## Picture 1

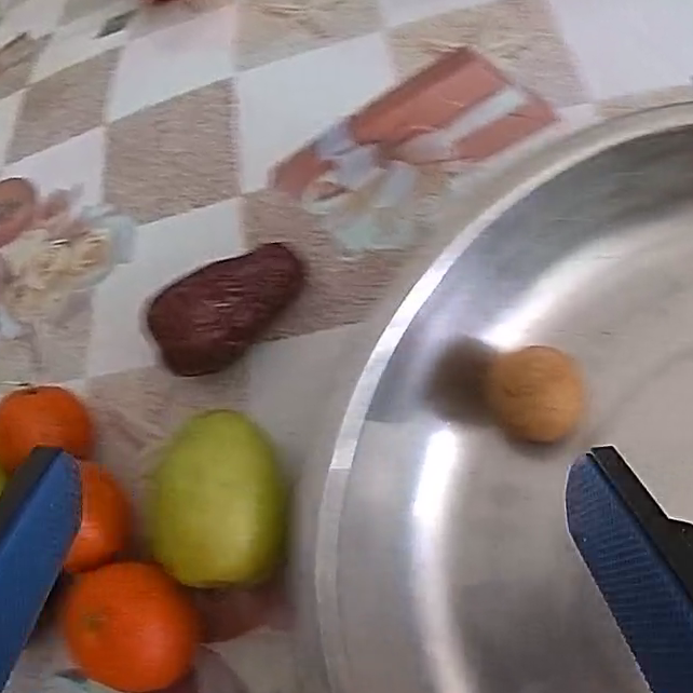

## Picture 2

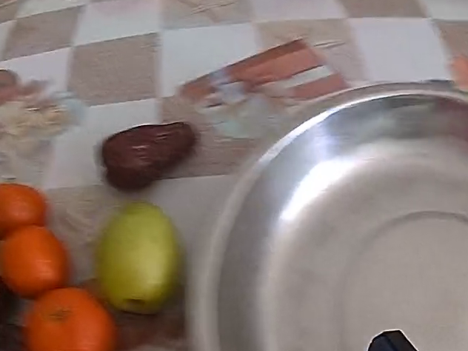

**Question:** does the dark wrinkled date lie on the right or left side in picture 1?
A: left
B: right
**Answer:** A: left

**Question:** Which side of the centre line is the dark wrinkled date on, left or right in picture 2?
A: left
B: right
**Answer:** A: left

